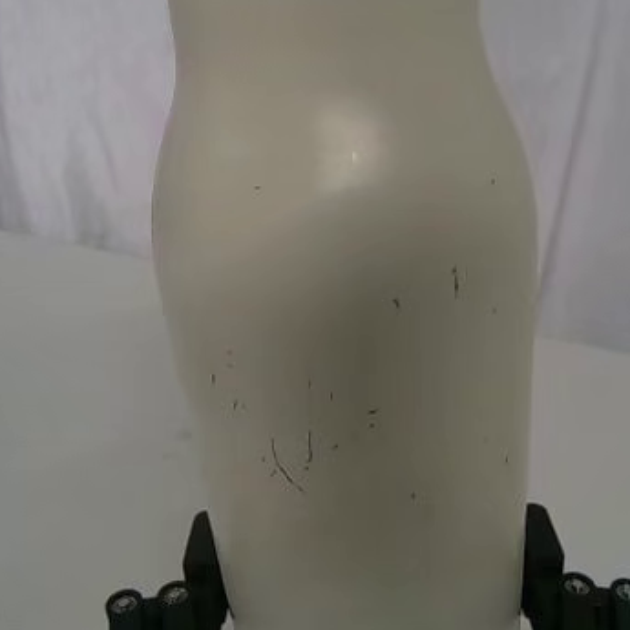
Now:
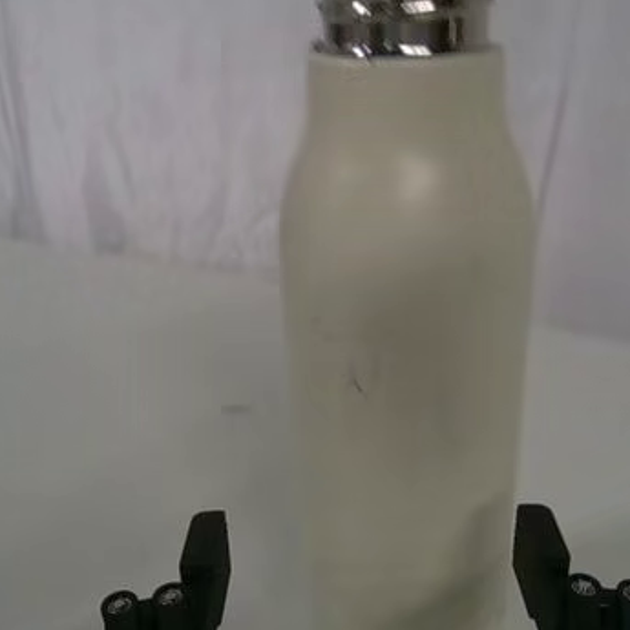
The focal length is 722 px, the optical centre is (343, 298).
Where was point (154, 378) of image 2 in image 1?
[107, 397]
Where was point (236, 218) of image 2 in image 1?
hidden
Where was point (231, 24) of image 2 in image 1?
out of view
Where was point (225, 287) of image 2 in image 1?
hidden
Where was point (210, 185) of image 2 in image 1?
hidden
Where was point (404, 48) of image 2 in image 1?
moved
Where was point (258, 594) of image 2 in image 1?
out of view
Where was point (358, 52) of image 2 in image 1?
moved
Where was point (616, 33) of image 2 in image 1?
out of view
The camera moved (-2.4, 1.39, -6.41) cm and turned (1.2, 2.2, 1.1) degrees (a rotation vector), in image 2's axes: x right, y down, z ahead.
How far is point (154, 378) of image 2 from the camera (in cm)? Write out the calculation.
Match in image 1: (107, 397)
Lens distortion: small
Corrected for the turn = (107, 397) rotated by (-1.2, -2.2, -1.1) degrees = (77, 419)
Parallax in x = 77 − 154 = -77 px
Pixels from centre = 77 − 343 = -266 px
Depth = (focal length × move right − pixels from centre × move ahead) / parallax = (722 × (-2.4) − (-266) × (-6.41)) / (-77) = (-1732.8 − 1705.06) / (-77) = -3437.86 / (-77) = 44.6 cm
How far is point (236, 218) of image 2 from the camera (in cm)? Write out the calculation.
Match in image 1: hidden, so can't triangulate
Estimated depth ≈ 63.1 cm
